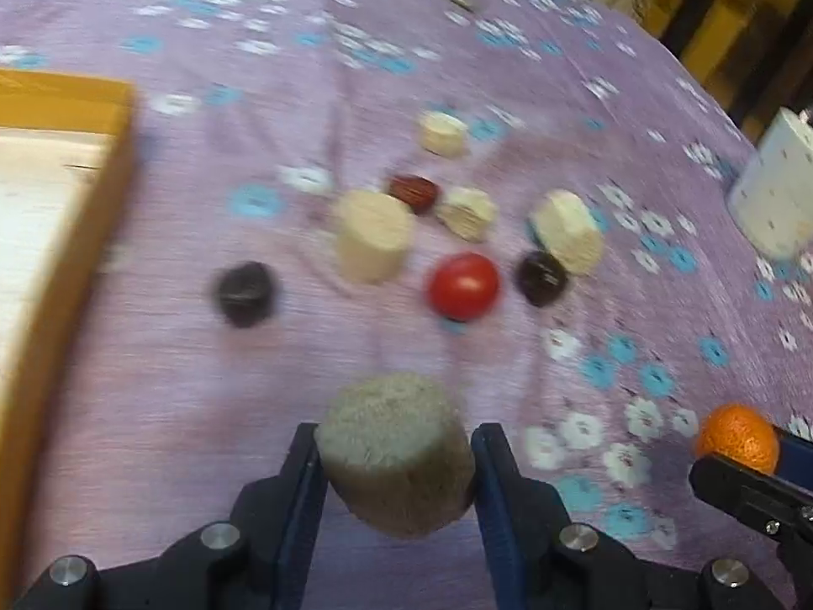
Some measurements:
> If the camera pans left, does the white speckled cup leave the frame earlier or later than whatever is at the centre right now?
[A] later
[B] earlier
[B]
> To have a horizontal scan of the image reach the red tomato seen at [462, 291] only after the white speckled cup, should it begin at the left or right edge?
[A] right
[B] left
[A]
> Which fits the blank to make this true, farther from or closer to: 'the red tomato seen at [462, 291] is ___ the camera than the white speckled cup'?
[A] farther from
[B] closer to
[B]
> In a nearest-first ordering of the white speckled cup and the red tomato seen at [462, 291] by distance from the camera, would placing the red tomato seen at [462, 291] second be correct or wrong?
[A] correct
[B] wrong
[B]
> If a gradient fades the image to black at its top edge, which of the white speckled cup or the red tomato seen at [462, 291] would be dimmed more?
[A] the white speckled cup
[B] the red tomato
[A]
